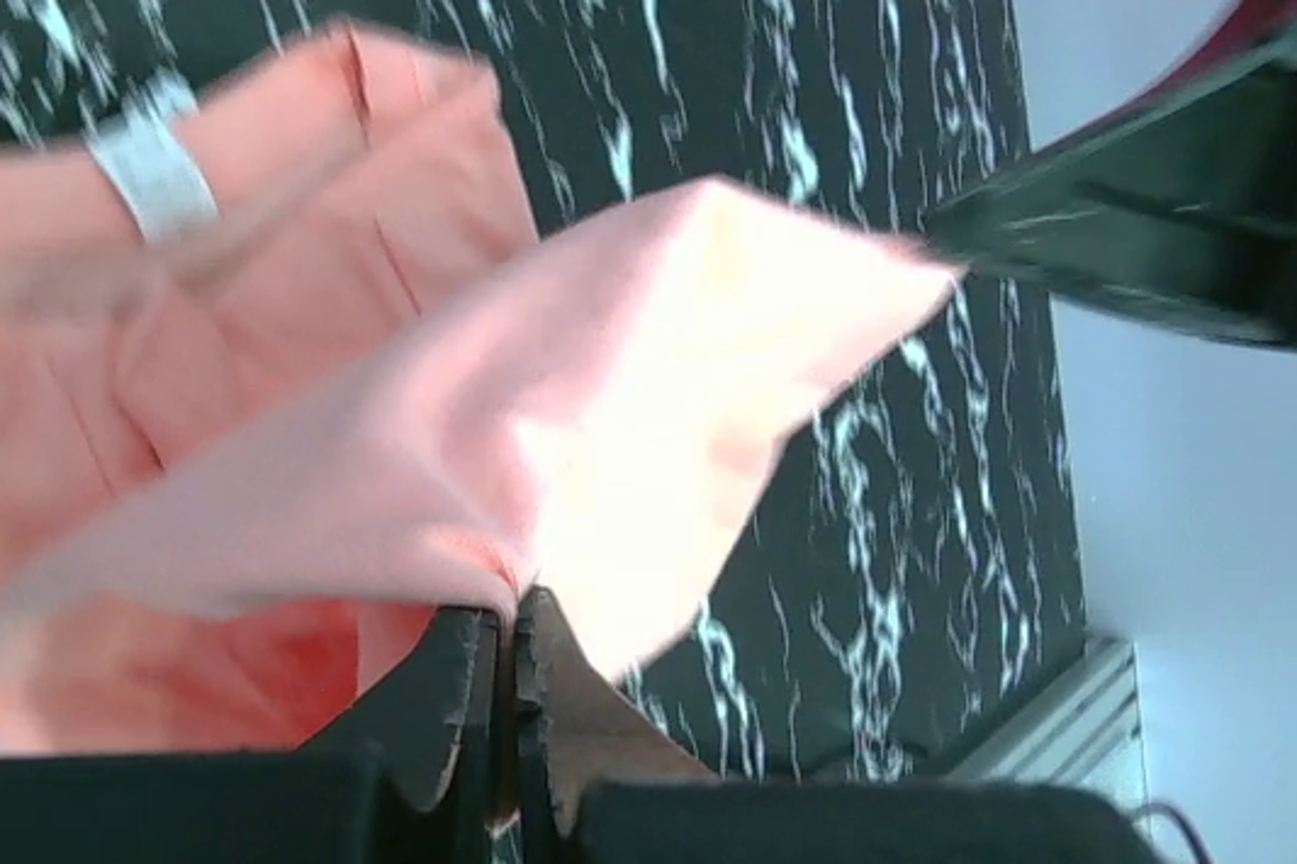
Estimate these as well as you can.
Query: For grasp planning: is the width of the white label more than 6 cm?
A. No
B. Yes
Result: A
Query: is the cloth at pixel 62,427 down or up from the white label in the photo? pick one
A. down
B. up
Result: A
